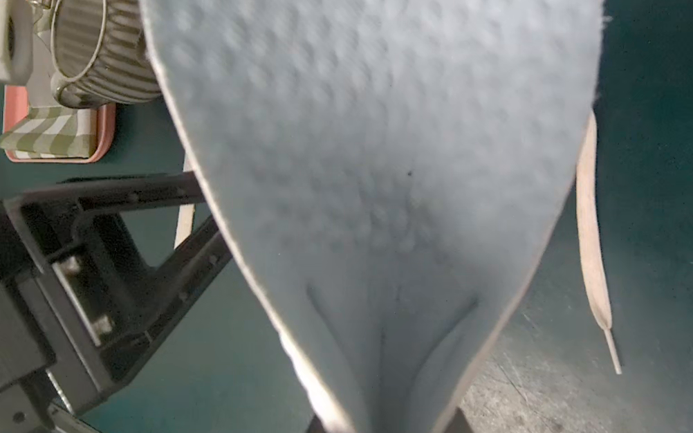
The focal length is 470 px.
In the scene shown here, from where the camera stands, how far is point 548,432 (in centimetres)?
25.8

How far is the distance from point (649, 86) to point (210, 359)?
1.200 ft

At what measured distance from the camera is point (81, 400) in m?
0.169

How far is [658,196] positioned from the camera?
22.8 cm

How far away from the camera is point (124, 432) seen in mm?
471

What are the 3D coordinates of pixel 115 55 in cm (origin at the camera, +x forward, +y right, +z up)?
(36.2, -17.8, 11.8)

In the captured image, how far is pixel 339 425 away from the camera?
0.249 ft

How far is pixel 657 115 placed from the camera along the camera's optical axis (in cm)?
22.7

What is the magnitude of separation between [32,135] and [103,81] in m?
0.204

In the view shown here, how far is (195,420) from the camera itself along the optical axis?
415mm

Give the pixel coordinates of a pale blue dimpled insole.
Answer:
(362, 53)

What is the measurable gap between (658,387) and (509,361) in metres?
0.073

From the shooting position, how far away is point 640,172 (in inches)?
9.10

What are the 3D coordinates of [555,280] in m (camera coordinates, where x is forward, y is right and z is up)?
(0.255, 0.117, -0.032)
